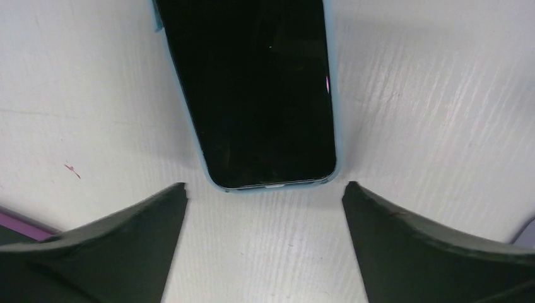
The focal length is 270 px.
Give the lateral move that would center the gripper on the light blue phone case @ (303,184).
The sideways correction needed to align the end effector with the light blue phone case @ (303,184) is 21 mm right.
